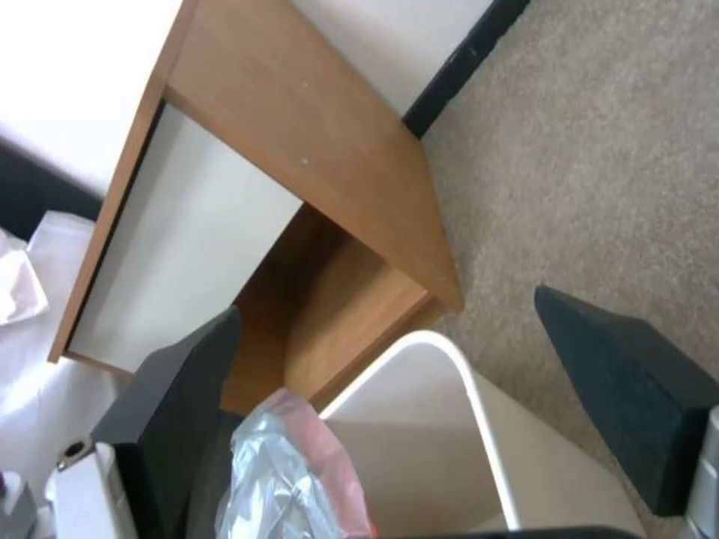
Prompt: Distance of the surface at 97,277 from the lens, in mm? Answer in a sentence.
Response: In this image, the depth of the surface at 97,277 is roughly 420 millimeters.

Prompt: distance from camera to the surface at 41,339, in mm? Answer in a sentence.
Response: The distance between the lens and the surface at 41,339 is 550 millimeters.

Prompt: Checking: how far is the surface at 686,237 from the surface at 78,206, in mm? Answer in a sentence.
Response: The segment joining the surface at 686,237 and the surface at 78,206 has a length of 950 millimeters.

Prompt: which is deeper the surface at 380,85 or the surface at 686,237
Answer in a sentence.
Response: Seen from the camera, of the surface at 380,85 and the surface at 686,237 the further one is the surface at 380,85.

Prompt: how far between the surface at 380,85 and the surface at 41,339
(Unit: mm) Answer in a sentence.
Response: As the crow flies, the surface at 380,85 to the surface at 41,339 is 632 millimeters.

